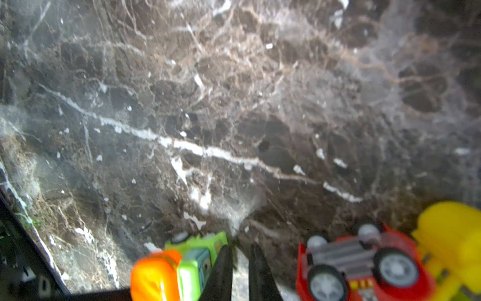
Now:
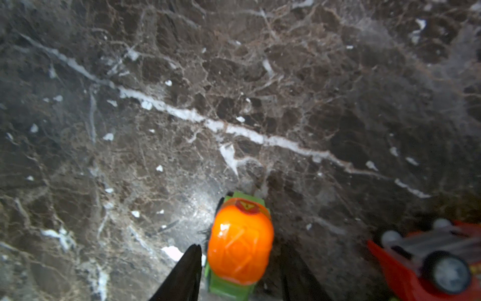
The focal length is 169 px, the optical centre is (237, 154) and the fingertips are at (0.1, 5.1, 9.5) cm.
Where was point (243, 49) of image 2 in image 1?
[178, 67]
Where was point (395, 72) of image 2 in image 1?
[317, 66]
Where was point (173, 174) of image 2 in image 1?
[142, 185]
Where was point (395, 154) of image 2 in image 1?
[322, 156]
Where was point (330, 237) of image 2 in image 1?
[265, 239]
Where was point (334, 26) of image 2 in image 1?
[253, 25]
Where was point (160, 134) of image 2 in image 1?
[130, 153]
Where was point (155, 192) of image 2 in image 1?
[133, 200]
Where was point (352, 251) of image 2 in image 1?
[286, 252]
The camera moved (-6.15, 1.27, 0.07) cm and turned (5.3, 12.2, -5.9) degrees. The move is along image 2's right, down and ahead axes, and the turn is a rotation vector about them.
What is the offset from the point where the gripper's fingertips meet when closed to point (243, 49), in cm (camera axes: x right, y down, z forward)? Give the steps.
Match in image 1: (178, 67)
Lens distortion: small
Without the rotation = (178, 67) rotated by (-5.3, -12.2, 5.9) degrees = (147, 71)
Disparity in x = 147 − 243 = -96 px
Pixels from centre = 147 − 237 = -90 px
Depth = (focal length × move right − pixels from centre × move ahead) / disparity = (169 × (-6.15) − (-90) × 0.07) / (-96) = (-1039.35 − (-6.3)) / (-96) = -1033.05 / (-96) = 10.8 cm
Right of the camera ≈ 0.4 cm
Down from the camera ≈ -6.3 cm
Offset = (right, down, depth) − fingertips = (0.4, -6.3, 10.8) − (0.1, 5.1, 9.5) = (0.3, -11.4, 1.3) cm
Would closing now pinch that exact spot? no
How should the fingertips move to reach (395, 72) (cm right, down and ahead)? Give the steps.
Match in image 1: (317, 66)
Lens distortion: small
Without the rotation = (317, 66) rotated by (-5.3, -12.2, 5.9) degrees = (281, 97)
Disparity in x = 281 − 395 = -114 px
Pixels from centre = 281 − 237 = 44 px
Depth = (focal length × move right − pixels from centre × move ahead) / disparity = (169 × (-6.15) − 44 × 0.07) / (-114) = (-1039.35 − 3.08) / (-114) = -1042.43 / (-114) = 9.1 cm
Right of the camera ≈ 8.5 cm
Down from the camera ≈ -4.1 cm
Offset = (right, down, depth) − fingertips = (8.5, -4.1, 9.1) − (0.1, 5.1, 9.5) = (8.4, -9.2, -0.4) cm
Would closing now pinch that exact spot? no
